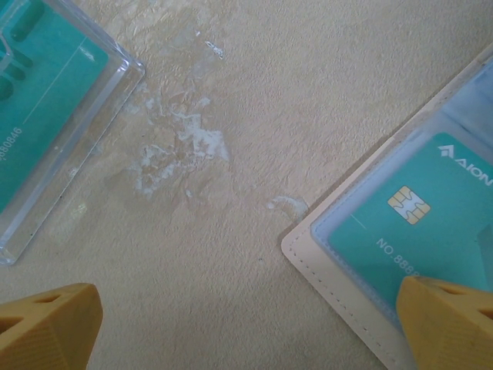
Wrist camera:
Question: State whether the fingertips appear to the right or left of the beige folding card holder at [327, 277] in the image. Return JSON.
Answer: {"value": "left"}

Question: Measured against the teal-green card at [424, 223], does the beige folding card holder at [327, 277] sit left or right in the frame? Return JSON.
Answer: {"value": "left"}

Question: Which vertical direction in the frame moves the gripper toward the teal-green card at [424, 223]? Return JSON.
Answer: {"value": "up"}

